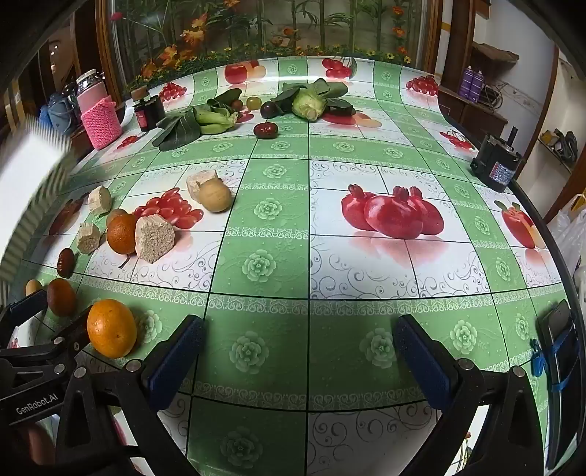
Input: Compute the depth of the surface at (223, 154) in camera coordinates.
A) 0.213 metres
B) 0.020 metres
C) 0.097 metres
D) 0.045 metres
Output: A)
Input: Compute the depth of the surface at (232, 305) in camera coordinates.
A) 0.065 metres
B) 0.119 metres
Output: B)
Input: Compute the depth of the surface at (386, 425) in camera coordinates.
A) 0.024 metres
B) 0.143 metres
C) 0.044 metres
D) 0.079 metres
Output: D)
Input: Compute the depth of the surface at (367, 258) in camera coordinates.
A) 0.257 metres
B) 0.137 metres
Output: B)
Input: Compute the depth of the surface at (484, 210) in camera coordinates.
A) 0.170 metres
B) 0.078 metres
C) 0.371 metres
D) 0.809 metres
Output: A)
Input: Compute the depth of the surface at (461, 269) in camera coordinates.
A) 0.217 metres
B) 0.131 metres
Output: B)
